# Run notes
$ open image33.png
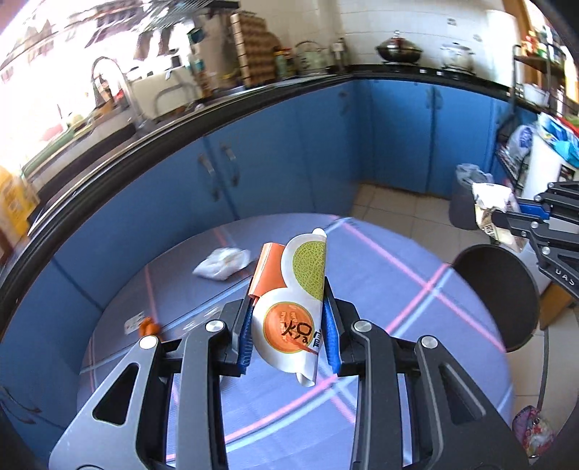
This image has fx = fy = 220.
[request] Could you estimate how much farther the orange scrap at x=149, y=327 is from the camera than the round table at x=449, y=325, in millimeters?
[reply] 44 millimetres.
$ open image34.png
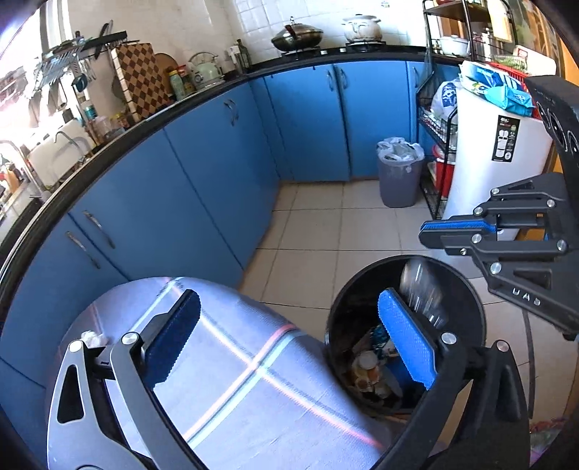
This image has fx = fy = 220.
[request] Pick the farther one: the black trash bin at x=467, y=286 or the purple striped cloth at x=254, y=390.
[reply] The black trash bin.
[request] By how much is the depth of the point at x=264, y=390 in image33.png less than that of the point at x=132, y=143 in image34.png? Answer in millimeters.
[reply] 265 millimetres.
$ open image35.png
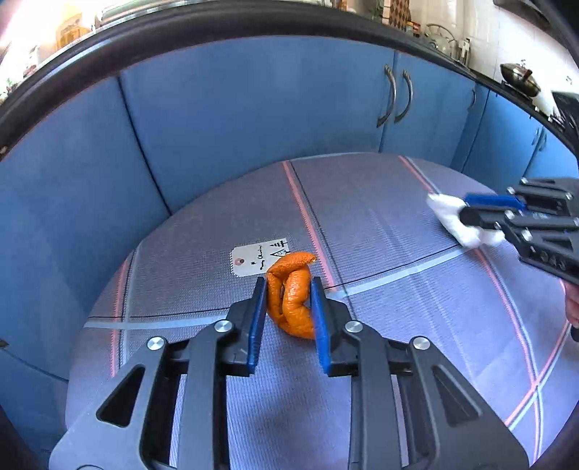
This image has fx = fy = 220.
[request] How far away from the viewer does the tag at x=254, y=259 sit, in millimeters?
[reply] 159 millimetres.
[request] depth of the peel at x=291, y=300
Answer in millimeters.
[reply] 112 millimetres.
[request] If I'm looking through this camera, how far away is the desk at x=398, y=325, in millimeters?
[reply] 123 millimetres.
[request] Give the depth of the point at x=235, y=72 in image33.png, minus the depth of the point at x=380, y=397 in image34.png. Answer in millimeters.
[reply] 560 millimetres.
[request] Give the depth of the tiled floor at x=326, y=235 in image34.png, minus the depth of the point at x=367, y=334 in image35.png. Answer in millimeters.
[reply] 1027 millimetres.
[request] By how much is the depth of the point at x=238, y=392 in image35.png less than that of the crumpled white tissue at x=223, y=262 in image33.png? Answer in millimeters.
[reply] 184 millimetres.
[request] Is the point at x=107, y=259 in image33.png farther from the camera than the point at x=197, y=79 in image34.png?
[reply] No.
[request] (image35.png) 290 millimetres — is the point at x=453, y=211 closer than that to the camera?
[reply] Yes.
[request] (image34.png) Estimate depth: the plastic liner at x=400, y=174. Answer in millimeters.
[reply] 947 millimetres.
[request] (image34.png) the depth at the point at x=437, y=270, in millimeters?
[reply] 273 millimetres.
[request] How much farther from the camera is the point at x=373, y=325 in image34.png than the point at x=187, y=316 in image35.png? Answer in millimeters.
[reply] 298 millimetres.
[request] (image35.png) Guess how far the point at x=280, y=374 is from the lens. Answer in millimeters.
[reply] 108 millimetres.
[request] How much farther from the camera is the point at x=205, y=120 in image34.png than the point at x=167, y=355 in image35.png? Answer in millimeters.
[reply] 636 millimetres.
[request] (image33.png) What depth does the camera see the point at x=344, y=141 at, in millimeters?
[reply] 1003 millimetres.
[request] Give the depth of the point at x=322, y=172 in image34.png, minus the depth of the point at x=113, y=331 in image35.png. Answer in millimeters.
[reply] 1223 millimetres.
